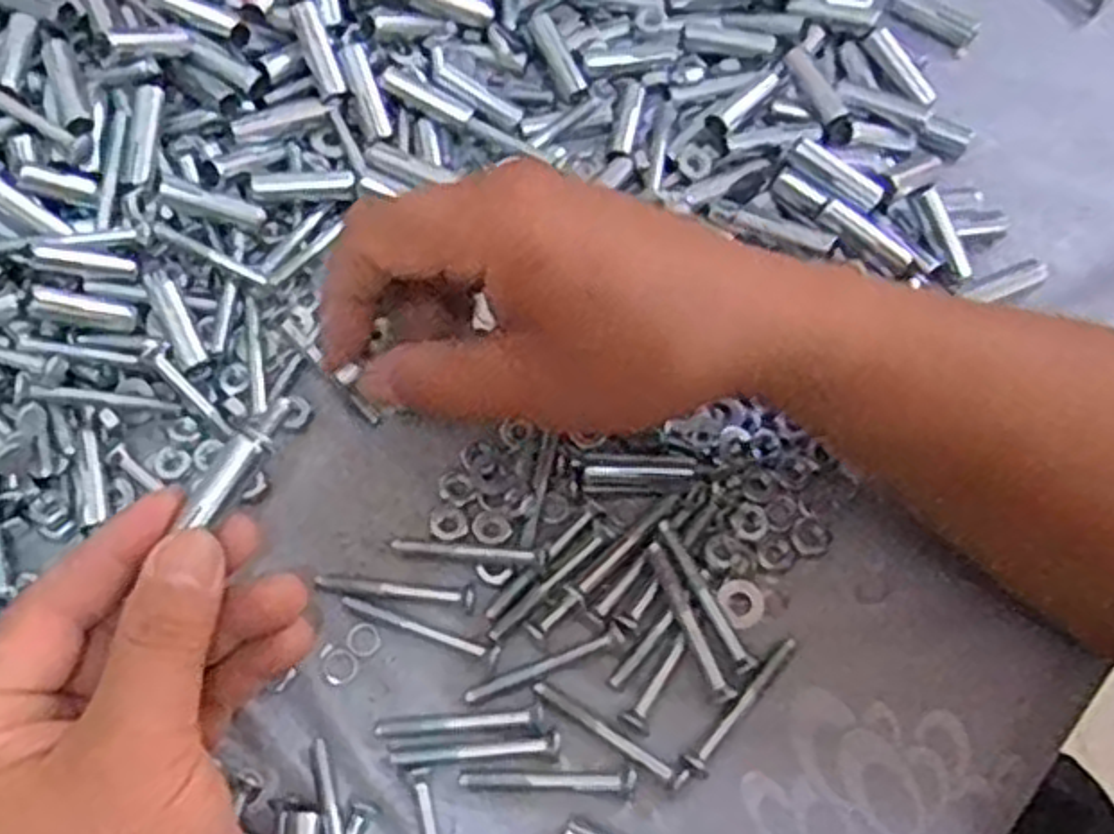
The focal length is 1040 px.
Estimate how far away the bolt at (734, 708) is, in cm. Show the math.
Opposite edges: (795, 642), (689, 771)
Real span ≈ 5.5 cm
Span in pixels = √((795 - 689)² + (771 - 642)²) = 167 px
Distance from the camera = focal length × real span / span in pixels = 1040 × 5.5 / 167 = 34.3 cm
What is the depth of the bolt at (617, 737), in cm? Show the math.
Opposite edges: (532, 686), (684, 784)
Real span ≈ 5.9 cm
Span in pixels = √((684 - 532)² + (784 - 686)²) = 181 px
Distance from the camera = focal length × real span / span in pixels = 1040 × 5.9 / 181 = 33.9 cm
